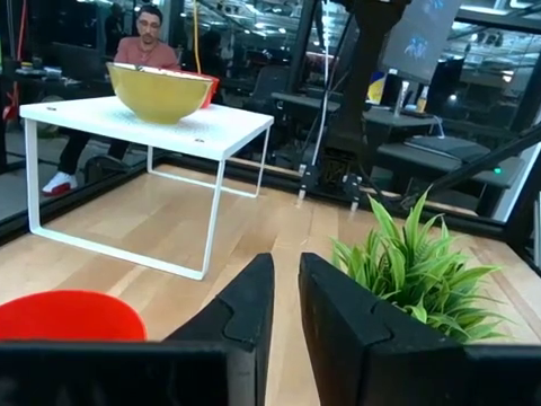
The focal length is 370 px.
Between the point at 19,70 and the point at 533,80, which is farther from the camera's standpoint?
the point at 533,80

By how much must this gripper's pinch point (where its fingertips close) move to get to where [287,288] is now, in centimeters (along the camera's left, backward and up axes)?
(-1.6, -32.8, -8.2)

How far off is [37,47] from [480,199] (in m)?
2.962

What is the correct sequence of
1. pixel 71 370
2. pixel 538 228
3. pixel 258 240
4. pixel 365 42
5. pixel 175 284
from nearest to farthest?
pixel 71 370 < pixel 175 284 < pixel 258 240 < pixel 365 42 < pixel 538 228

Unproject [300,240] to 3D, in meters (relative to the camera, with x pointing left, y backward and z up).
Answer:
(-0.045, -0.568, -0.059)

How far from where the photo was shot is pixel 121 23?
3.076m

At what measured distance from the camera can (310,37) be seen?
60.54 inches

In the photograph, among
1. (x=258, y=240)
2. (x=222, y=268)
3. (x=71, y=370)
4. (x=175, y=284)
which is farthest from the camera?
(x=258, y=240)

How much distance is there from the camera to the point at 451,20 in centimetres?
144.7

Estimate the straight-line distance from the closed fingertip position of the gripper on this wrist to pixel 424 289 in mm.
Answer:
166

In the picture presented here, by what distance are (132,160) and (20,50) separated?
8.982ft

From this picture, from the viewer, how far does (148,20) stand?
2211mm

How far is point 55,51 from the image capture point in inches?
98.69

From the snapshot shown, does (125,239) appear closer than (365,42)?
Yes

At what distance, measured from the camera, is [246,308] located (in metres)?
0.069

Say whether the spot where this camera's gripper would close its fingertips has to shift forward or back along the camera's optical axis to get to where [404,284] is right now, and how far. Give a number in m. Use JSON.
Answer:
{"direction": "forward", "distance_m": 0.136}

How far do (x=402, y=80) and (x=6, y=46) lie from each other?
274.8 centimetres

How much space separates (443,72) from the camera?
197.7 centimetres

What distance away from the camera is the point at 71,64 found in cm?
245.8

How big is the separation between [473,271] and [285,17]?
10.662 ft

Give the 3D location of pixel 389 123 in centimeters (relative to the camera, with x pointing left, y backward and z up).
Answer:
(-35.7, -112.1, 23.9)

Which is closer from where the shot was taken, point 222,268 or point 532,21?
point 222,268

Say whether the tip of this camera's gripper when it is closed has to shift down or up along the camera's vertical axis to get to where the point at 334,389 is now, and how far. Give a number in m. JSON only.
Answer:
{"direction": "down", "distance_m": 0.018}

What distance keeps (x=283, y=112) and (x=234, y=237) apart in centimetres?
87.4

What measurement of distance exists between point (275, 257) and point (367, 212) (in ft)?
1.013

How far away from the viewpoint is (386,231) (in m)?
0.260

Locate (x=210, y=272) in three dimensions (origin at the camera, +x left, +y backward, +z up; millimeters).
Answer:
(73, -436, -84)
